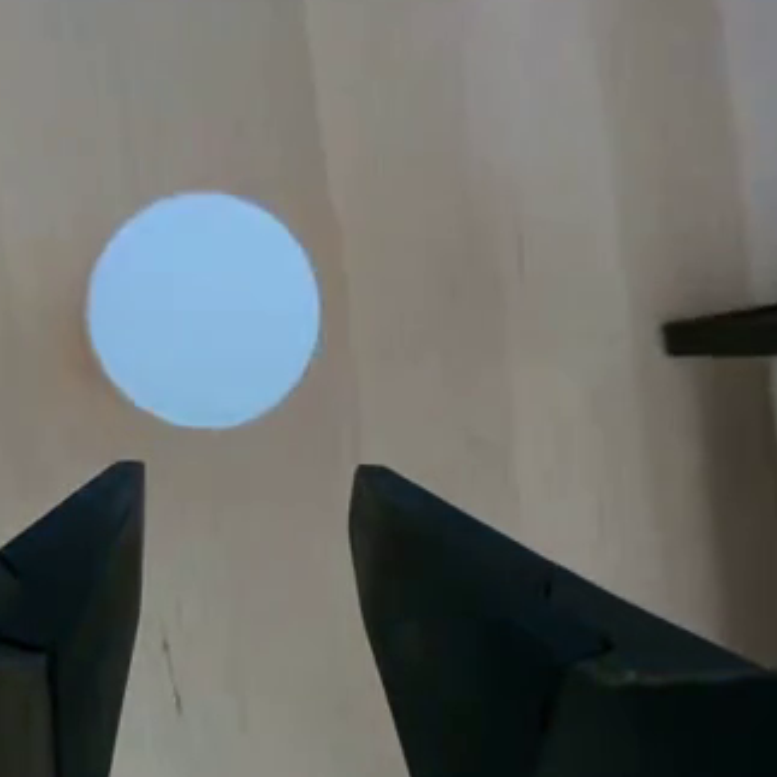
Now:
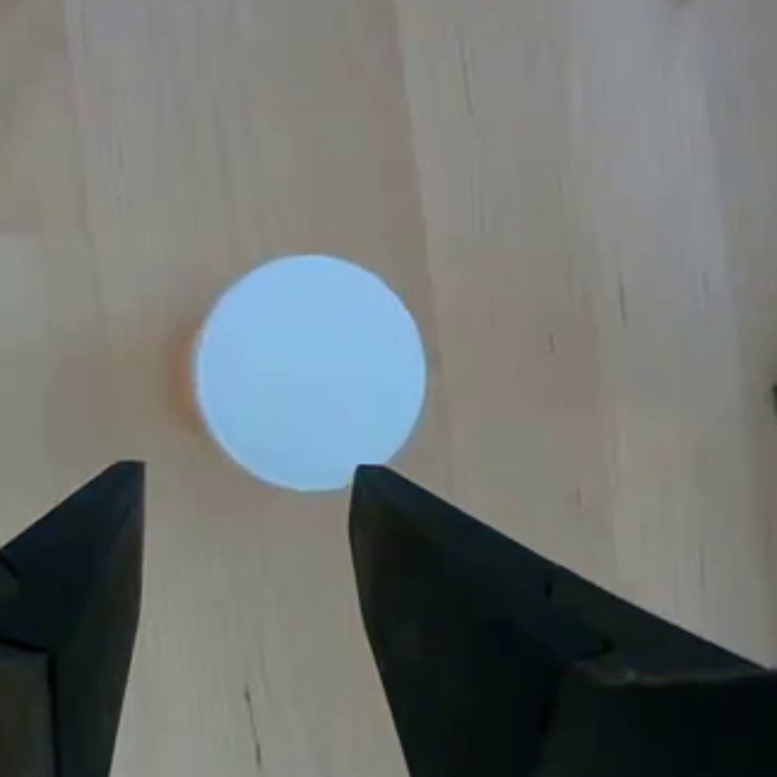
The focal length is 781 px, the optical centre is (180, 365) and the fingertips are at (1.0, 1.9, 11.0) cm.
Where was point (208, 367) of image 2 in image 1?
[100, 306]
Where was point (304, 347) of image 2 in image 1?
[191, 281]
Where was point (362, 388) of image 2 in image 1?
[250, 321]
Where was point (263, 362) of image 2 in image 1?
[150, 296]
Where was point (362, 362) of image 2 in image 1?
[249, 294]
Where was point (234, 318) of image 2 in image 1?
[128, 256]
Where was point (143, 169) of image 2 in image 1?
[35, 114]
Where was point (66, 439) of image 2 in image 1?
out of view
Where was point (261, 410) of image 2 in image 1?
[149, 345]
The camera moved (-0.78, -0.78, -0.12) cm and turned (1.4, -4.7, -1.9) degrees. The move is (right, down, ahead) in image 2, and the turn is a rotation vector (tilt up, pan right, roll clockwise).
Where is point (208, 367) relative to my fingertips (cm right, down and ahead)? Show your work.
In image 1: (100, 306)
Lens distortion: small
With the camera's turn undone = (100, 306) rotated by (-1.4, 4.7, 1.9) degrees = (166, 324)
Parallax in y = 324 − 367 = -43 px
Pixels from centre = 324 − 365 = -41 px
Depth = (focal length × move down − pixels from centre × move ahead) ÷ parallax = (781 × (-0.78) − (-41) × (-0.12)) ÷ (-43) = (-609.18 − 4.92) ÷ (-43) = -614.1 ÷ (-43) = 14.3 cm
Right of the camera = (x − centre x) × depth ÷ focal length = (208 − 180) × 14.3 ÷ 781 = 0.5 cm
Down from the camera = (y − centre y) × depth ÷ focal length = (367 − 365) × 14.3 ÷ 781 = 0.0 cm
From the fingertips = (right, down, depth) − fingertips = (0.5, 0.0, 14.3) − (1.0, 1.9, 11.0) = (-0.5, -1.9, 3.3) cm
Between the fingers? no
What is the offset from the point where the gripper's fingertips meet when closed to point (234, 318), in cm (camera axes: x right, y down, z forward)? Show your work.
In image 1: (128, 256)
Lens distortion: small
With the camera's turn undone = (128, 256) rotated by (-1.4, 4.7, 1.9) degrees = (196, 275)
Parallax in y = 275 − 318 = -43 px
Pixels from centre = 275 − 365 = -90 px
Depth = (focal length × move down − pixels from centre × move ahead) ÷ parallax = (781 × (-0.78) − (-90) × (-0.12)) ÷ (-43) = (-609.18 − 10.8) ÷ (-43) = -619.98 ÷ (-43) = 14.4 cm
Right of the camera = (x − centre x) × depth ÷ focal length = (234 − 180) × 14.4 ÷ 781 = 1.0 cm
Down from the camera = (y − centre y) × depth ÷ focal length = (318 − 365) × 14.4 ÷ 781 = -0.9 cm
From the fingertips = (right, down, depth) − fingertips = (1.0, -0.9, 14.4) − (1.0, 1.9, 11.0) = (0.0, -2.8, 3.4) cm
Between the fingers? no
